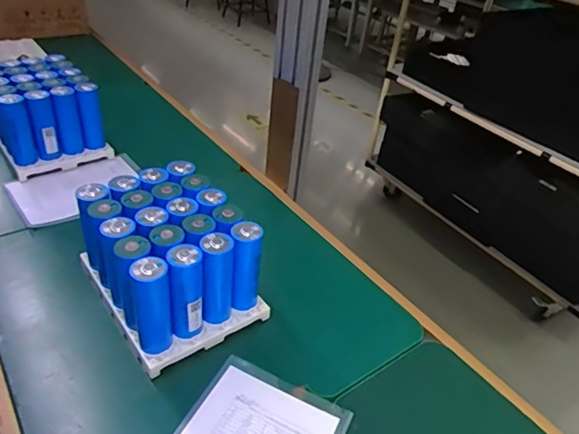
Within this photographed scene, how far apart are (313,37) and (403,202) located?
176.4 centimetres

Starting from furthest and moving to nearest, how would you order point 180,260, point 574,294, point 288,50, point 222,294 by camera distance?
point 574,294
point 288,50
point 222,294
point 180,260

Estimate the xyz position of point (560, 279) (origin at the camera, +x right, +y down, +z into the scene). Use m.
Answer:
(1.094, 0.252, 1.900)

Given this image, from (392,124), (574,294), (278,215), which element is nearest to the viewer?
(278,215)

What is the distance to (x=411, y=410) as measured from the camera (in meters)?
0.558

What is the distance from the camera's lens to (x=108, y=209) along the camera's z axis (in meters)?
0.594

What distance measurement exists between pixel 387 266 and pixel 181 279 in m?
2.138

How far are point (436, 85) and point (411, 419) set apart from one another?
1851 mm

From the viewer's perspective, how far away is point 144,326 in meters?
0.553

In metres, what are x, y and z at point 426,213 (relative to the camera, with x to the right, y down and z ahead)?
(0.680, -0.015, 2.342)

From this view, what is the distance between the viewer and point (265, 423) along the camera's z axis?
21.18 inches

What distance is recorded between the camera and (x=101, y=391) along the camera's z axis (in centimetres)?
56.1

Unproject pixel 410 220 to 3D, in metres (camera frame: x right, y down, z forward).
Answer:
(0.624, 0.020, 2.423)

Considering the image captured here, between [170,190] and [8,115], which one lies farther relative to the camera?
[8,115]

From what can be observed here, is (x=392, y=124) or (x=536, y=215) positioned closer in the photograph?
(x=536, y=215)

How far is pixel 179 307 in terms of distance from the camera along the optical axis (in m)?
0.556

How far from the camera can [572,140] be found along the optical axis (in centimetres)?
202.2

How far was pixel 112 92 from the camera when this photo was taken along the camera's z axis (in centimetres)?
126.6

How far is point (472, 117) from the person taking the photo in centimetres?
189.5

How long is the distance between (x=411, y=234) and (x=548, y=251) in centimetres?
66.9

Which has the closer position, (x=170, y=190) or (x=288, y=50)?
(x=170, y=190)

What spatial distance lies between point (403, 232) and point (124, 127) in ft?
5.134

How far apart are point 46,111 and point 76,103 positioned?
51mm
